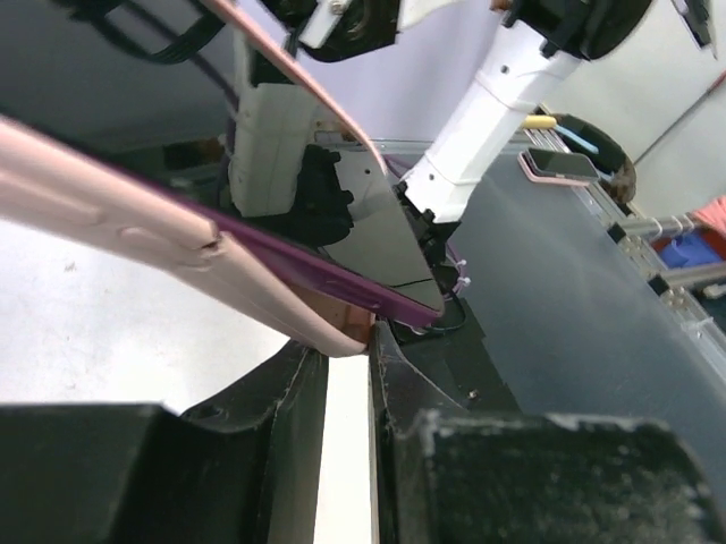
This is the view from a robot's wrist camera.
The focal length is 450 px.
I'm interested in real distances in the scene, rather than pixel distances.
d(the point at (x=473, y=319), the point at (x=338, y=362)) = 20.4 cm
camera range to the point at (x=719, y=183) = 190.3 cm
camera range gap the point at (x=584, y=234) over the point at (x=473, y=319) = 18.7 cm
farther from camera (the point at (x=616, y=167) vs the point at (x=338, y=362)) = the point at (x=616, y=167)
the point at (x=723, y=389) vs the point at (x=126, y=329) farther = the point at (x=723, y=389)
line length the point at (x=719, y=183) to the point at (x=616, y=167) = 112.1 cm
